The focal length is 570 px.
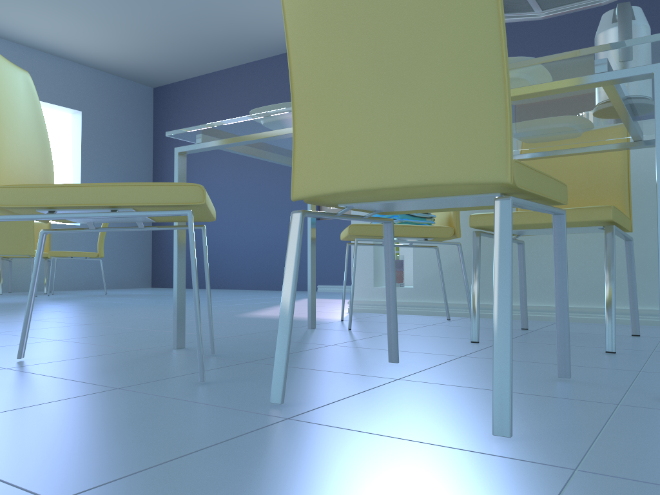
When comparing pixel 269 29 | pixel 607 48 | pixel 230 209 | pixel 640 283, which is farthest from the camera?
pixel 230 209

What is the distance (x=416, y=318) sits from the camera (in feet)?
8.34

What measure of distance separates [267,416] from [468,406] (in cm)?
32

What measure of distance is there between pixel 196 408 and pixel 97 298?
3815 millimetres

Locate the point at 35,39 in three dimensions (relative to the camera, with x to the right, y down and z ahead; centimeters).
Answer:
(-292, -206, 566)

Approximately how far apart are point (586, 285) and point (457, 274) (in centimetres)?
54

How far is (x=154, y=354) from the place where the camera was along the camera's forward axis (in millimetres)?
1454

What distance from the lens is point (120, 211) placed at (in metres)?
1.12

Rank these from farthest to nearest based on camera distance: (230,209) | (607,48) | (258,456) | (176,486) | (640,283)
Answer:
(230,209), (640,283), (607,48), (258,456), (176,486)

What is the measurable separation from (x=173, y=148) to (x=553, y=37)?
14.5 ft

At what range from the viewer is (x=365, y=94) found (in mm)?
864

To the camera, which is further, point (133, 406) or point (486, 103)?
point (133, 406)

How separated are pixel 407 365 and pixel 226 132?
759 millimetres

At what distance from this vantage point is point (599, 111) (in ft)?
4.32

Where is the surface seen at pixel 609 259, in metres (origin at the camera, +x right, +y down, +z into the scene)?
(0.72, 0.03, 1.47)

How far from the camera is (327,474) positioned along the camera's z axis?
0.60 m

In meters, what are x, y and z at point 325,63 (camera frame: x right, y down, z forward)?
(-0.01, -0.29, 0.89)

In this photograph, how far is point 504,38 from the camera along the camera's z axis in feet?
2.53

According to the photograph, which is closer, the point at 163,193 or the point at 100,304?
the point at 163,193

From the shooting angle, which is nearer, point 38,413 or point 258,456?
point 258,456

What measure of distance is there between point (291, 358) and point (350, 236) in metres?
0.83

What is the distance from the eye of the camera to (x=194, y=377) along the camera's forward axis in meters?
1.15

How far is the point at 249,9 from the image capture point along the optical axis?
5.01 meters
